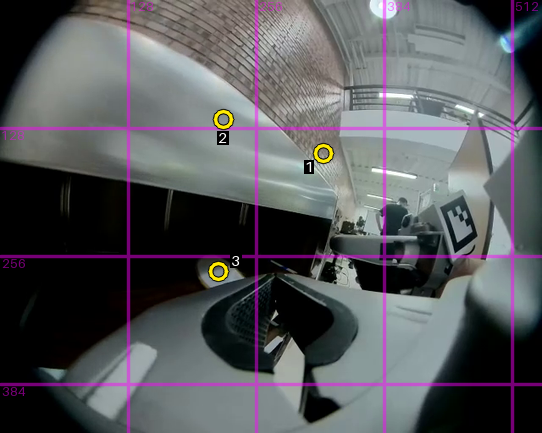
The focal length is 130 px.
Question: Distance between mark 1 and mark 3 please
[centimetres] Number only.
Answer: 186.3

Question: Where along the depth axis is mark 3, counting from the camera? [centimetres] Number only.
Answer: 31.5

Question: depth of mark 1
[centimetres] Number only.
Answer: 162.8

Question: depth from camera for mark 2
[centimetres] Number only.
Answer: 7.1

